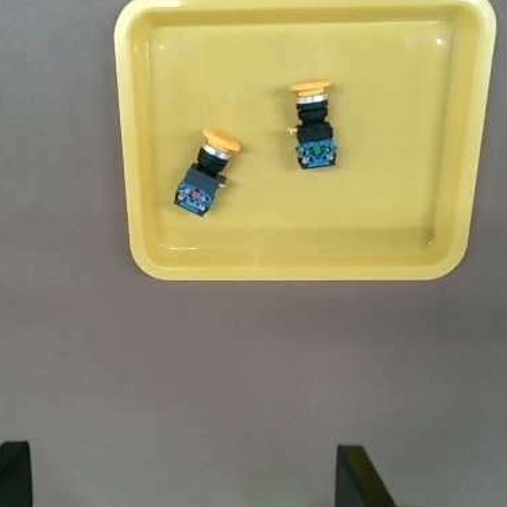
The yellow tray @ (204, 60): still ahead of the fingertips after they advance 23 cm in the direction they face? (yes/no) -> Yes
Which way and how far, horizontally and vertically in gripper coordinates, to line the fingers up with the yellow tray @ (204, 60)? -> Left: 0.5 cm; up: 21.6 cm
